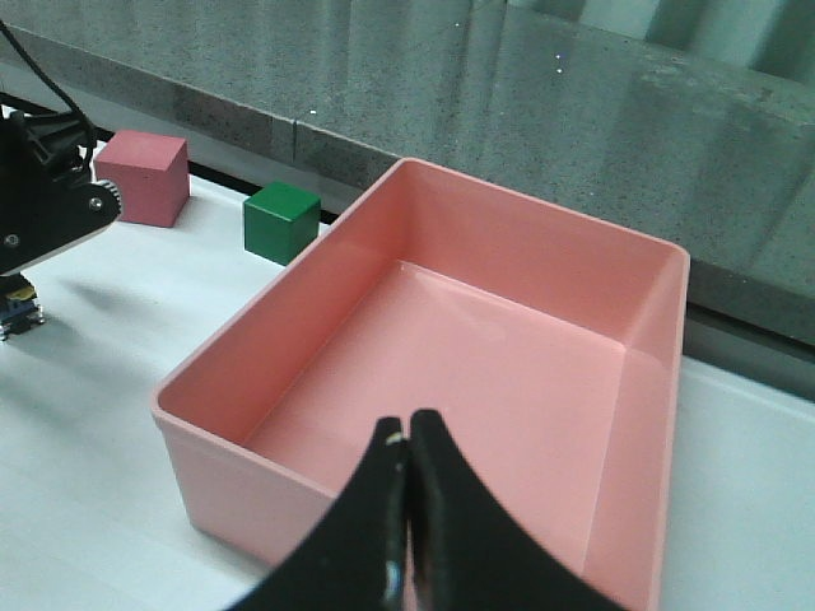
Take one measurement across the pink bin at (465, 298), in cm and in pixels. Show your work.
True span ≈ 25.6 cm
Edge pixels: (205, 344), (675, 403)
Span in the image = sqrt((675 - 205)^2 + (403 - 344)^2) = 474 px
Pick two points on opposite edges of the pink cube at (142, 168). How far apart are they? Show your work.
True span ≈ 8.0 cm
Edge pixels: (135, 221), (148, 134)
Span in the image = sqrt((148 - 135)^2 + (221 - 134)^2) = 88 px
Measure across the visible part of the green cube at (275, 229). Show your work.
True span ≈ 6.8 cm
Edge pixels: (265, 258), (292, 186)
Span in the image = sqrt((292 - 265)^2 + (258 - 186)^2) = 77 px
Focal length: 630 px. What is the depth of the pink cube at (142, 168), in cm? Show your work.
Depth = focal length * true span / span in the image = 630 * 8.0 / 88 = 57.3 cm
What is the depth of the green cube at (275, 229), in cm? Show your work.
Depth = focal length * true span / span in the image = 630 * 6.8 / 77 = 55.6 cm
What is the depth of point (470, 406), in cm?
45.2
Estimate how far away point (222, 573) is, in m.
0.337
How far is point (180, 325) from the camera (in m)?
0.477
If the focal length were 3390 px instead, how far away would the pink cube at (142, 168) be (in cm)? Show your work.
Depth = focal length * true span / span in the image = 3390 * 8.0 / 88 = 308.2 cm
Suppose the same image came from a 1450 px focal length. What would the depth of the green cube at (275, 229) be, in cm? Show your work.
Depth = focal length * true span / span in the image = 1450 * 6.8 / 77 = 128.1 cm
